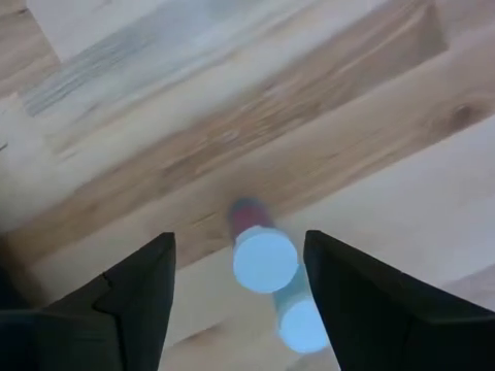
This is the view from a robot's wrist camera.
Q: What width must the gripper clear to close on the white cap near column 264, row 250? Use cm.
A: 2.6 cm.
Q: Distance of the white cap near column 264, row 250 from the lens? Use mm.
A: 133 mm.
